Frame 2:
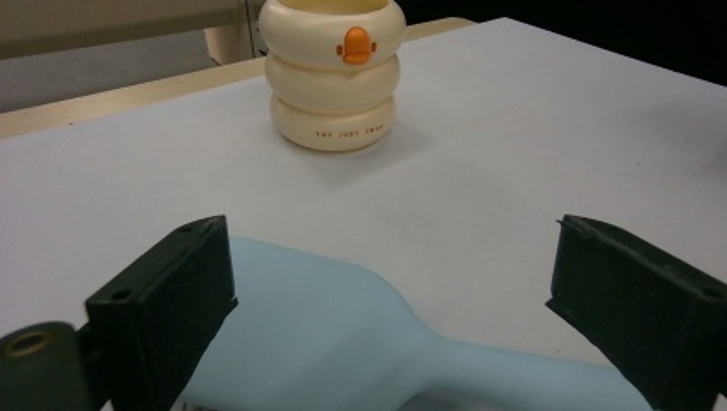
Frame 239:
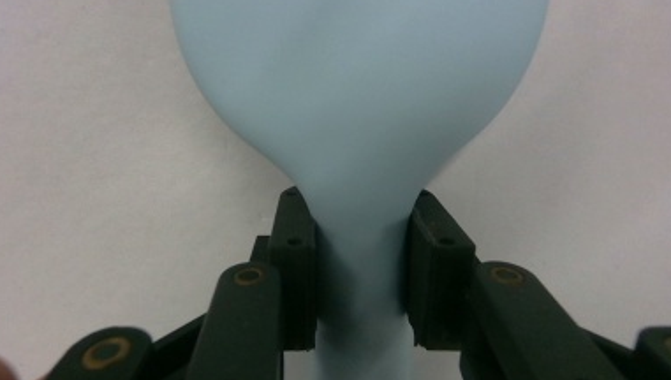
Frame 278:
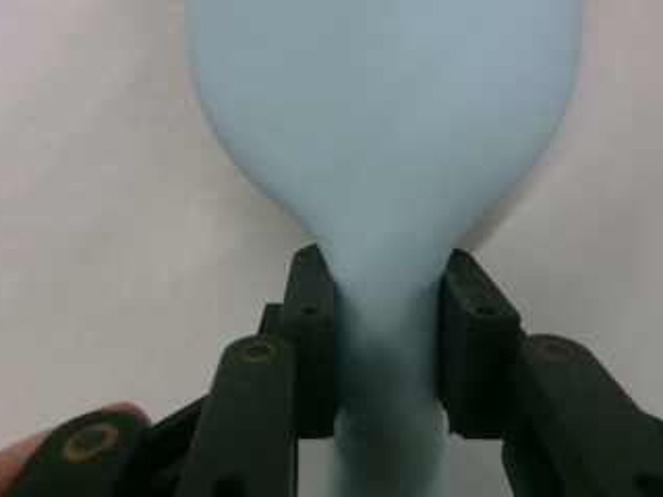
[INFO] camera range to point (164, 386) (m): 0.128
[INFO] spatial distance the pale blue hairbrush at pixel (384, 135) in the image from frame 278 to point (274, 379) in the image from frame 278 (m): 0.040
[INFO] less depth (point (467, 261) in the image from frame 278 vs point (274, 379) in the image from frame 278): point (274, 379) in the image from frame 278
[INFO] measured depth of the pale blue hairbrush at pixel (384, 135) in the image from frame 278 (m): 0.070
